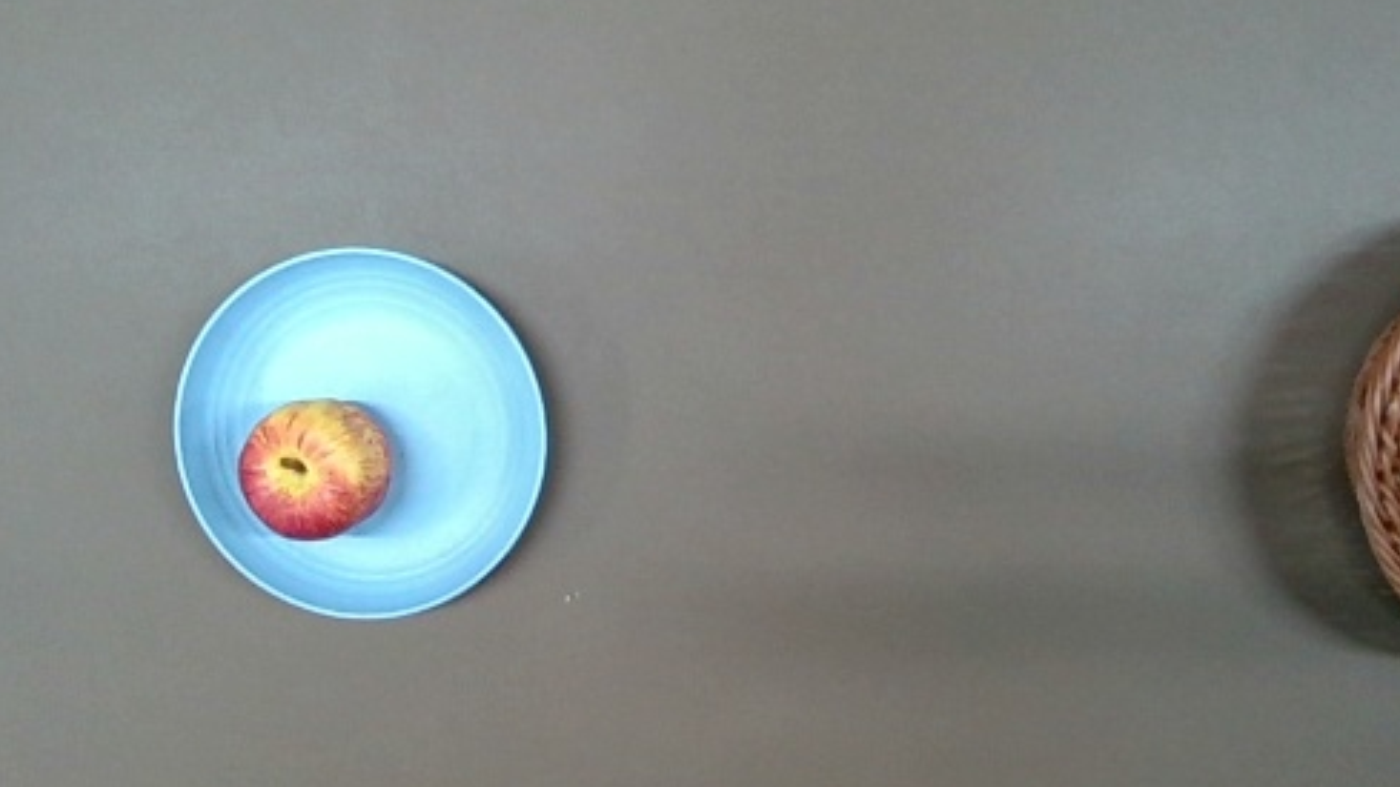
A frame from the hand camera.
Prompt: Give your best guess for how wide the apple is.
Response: about 0.074 m

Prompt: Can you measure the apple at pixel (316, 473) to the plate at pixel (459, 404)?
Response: about 0.091 m

